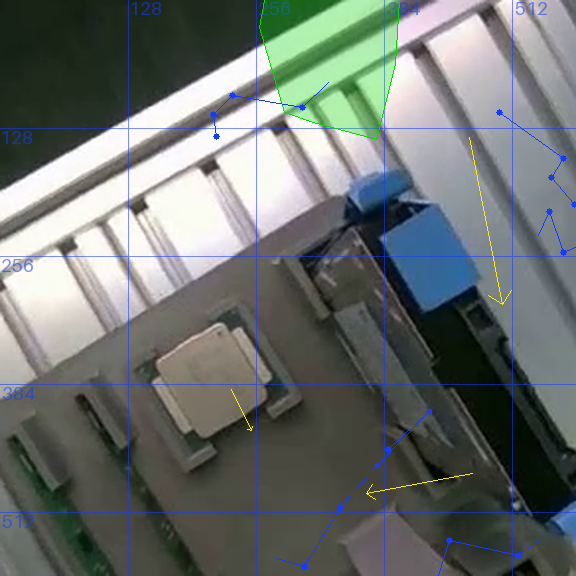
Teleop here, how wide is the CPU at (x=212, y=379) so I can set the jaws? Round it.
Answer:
4 cm.
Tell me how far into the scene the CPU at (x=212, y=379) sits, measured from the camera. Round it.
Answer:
36 cm.
